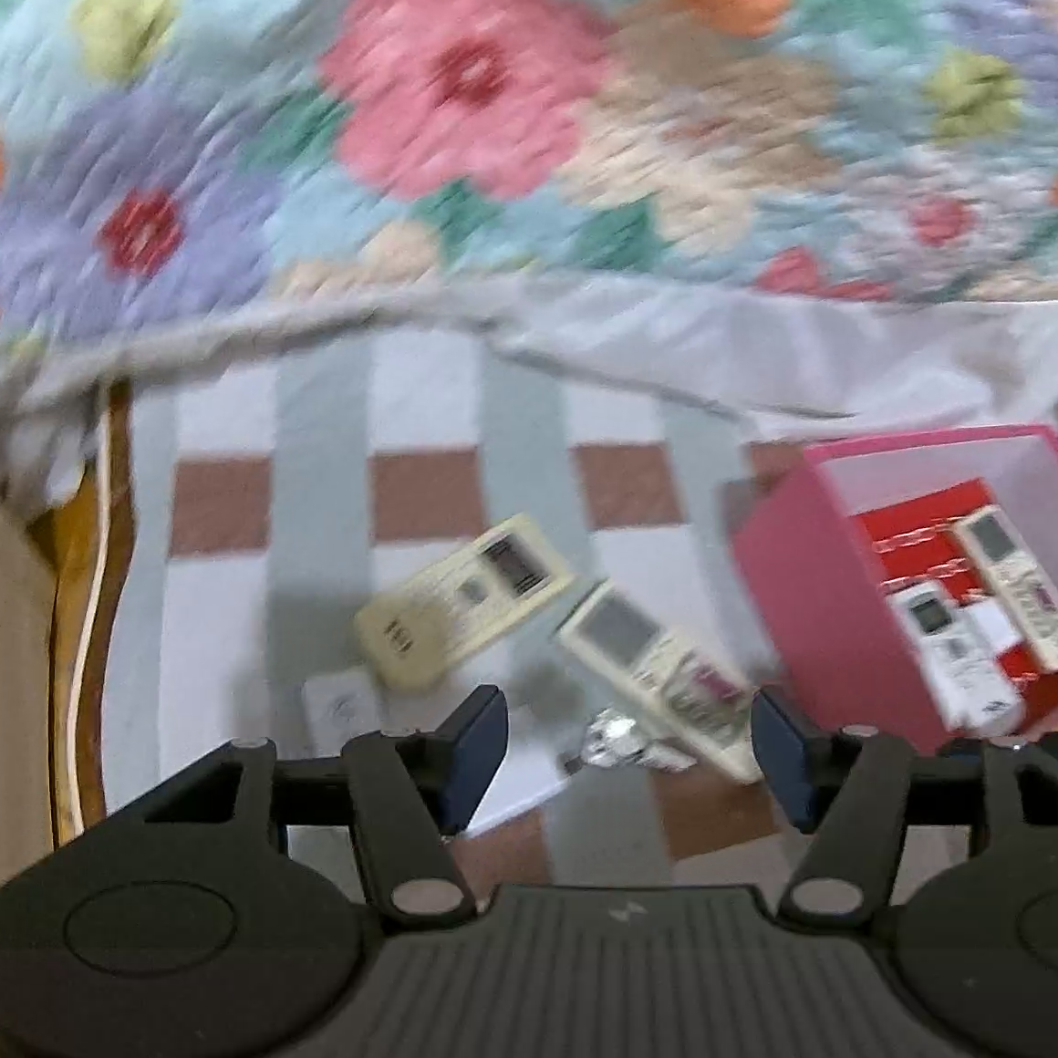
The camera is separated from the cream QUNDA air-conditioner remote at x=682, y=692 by thirty-seven centimetres.
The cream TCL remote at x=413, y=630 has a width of five centimetres.
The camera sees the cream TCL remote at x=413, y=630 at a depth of thirty-five centimetres.
